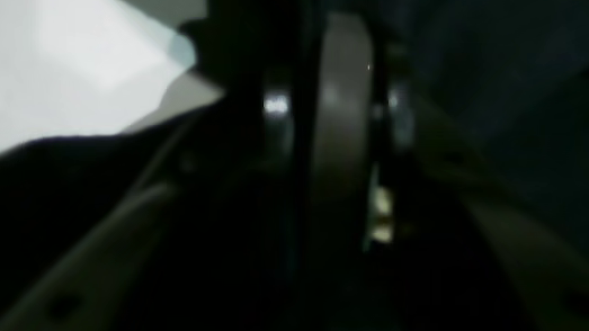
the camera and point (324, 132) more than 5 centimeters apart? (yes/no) yes
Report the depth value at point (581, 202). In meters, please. 0.151 meters, roughly.
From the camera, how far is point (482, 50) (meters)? Maybe 0.144 meters.
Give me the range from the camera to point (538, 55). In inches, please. Roughly 5.8 inches from the viewpoint.
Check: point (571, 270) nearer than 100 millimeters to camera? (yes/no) yes
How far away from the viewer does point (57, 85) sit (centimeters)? 13.1 centimeters or so.
